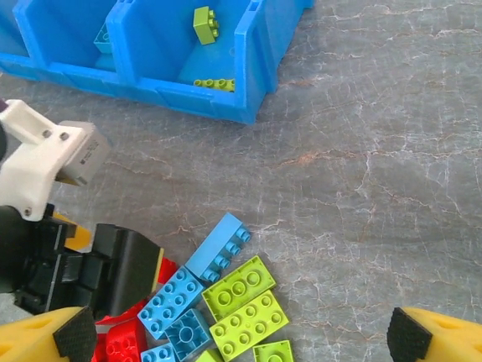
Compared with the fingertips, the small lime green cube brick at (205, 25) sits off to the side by 4.4 cm to the left.
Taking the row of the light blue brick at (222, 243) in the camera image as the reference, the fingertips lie below it.
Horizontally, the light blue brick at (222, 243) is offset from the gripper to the left.
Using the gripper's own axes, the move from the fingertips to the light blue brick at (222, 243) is 1.6 cm to the left, 9.6 cm down and 18.3 cm forward.
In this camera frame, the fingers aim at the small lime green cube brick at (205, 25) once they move up.
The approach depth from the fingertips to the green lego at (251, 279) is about 17.3 cm.
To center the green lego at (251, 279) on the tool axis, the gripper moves 1.1 cm to the right and 12.8 cm down.
